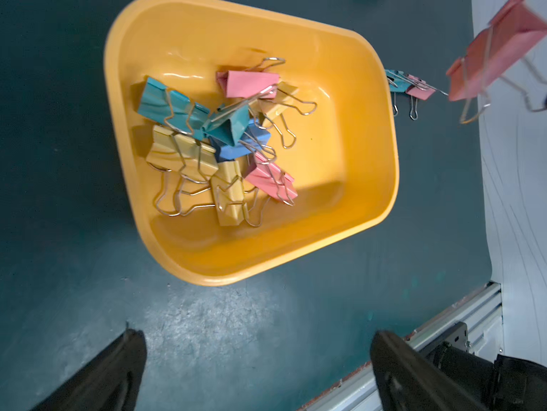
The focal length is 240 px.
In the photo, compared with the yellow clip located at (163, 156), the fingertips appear lower.
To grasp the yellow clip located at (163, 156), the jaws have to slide left.
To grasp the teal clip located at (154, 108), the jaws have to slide left.
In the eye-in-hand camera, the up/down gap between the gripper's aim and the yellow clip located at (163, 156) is 42 mm up.
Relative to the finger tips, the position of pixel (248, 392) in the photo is lower.
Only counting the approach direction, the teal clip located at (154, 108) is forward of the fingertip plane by 122 mm.
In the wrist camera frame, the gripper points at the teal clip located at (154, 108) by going up.
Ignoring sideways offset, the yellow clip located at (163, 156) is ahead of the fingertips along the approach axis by 107 mm.
